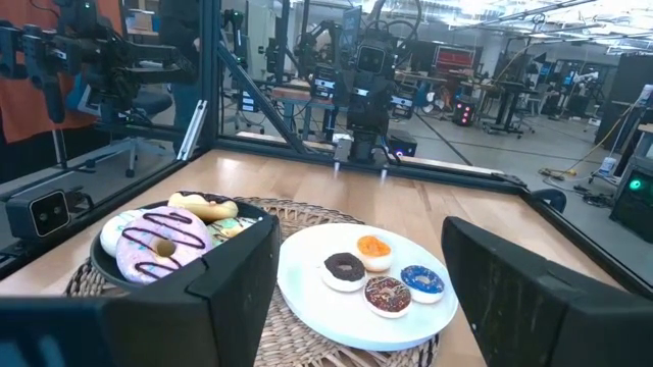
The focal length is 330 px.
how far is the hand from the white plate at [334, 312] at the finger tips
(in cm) Around 23.1cm.
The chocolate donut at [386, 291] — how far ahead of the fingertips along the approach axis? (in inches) Around 7.2in.
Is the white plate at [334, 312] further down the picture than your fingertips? Yes.
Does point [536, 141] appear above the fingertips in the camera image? Yes.
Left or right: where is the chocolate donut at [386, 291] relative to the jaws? Right.
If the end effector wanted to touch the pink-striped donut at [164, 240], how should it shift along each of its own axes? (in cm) 16.6cm left; 10.6cm down; 17.8cm forward.
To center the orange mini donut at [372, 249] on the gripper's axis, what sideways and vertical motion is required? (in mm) 43mm right; 158mm down.
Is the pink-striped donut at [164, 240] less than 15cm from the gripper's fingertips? No.
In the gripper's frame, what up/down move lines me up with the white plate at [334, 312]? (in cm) 17.1cm down.
